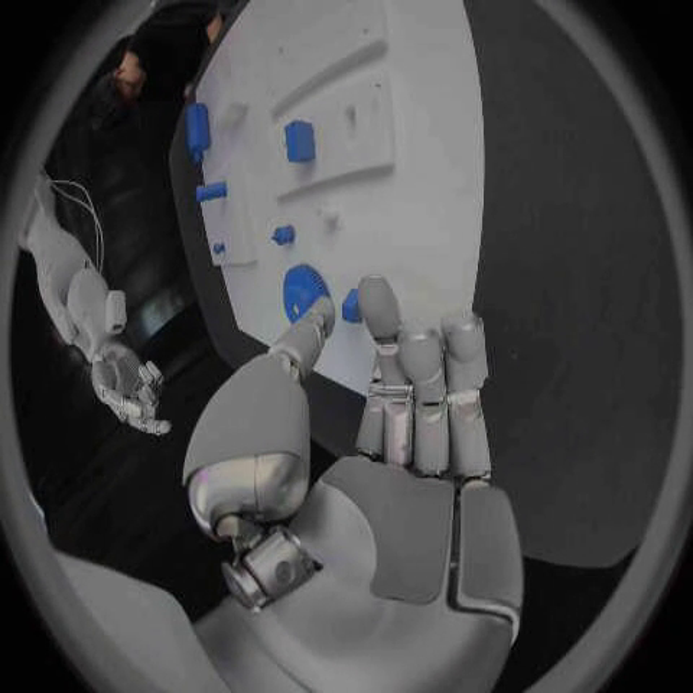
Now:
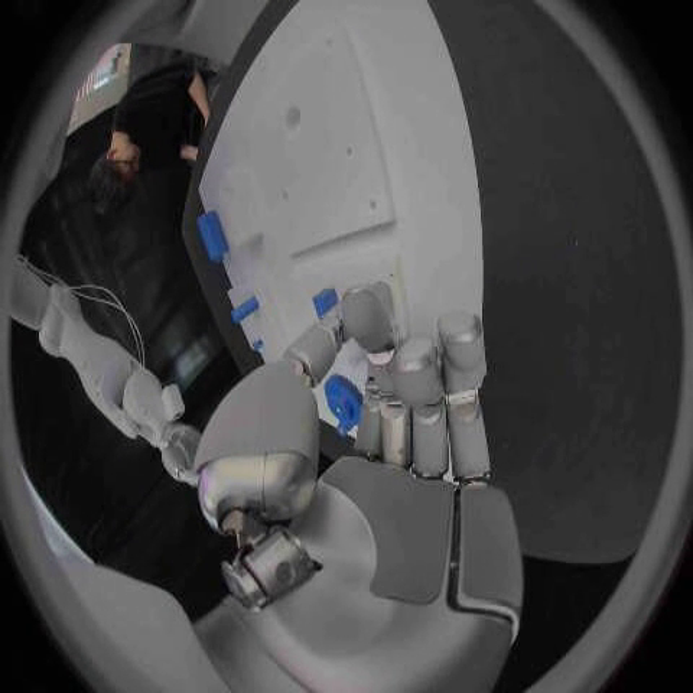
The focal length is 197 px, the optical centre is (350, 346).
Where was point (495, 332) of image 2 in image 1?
[504, 164]
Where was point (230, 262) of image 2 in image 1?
[208, 157]
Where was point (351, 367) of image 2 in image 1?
[319, 245]
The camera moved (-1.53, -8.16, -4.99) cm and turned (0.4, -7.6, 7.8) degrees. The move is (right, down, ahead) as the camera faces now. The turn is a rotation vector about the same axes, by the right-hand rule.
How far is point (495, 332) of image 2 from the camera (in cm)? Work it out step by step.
In image 1: (504, 164)
Lens distortion: too large to triangulate
Estimated depth ≈ 10.7 cm
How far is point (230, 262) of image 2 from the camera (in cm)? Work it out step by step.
In image 1: (208, 157)
Lens distortion: too large to triangulate
Estimated depth ≈ 28.1 cm
